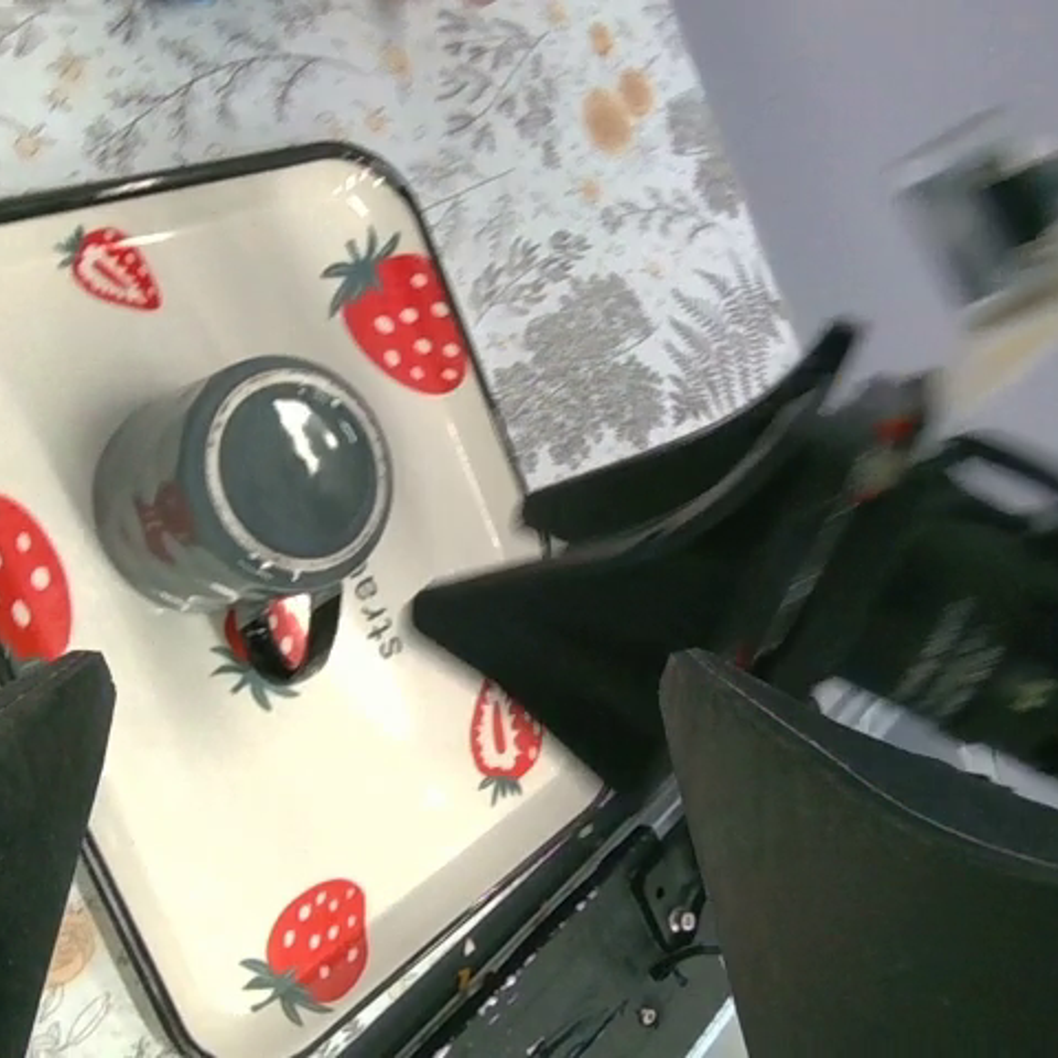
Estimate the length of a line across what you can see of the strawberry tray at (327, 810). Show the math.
True size ≈ 35.9 cm
Opposite edges: (91, 188), (428, 948)
Apparent size = sqrt((428 - 91)^2 + (948 - 188)^2) = 831 px
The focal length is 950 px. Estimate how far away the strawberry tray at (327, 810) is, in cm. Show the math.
Depth = focal length * true size / apparent size = 950 * 35.9 / 831 = 41.0 cm
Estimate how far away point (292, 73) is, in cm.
45.2
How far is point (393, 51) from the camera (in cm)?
49.0
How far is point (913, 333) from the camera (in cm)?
68.1
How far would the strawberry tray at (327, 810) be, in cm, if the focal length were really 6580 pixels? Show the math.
Depth = focal length * true size / apparent size = 6580 * 35.9 / 831 = 284.3 cm
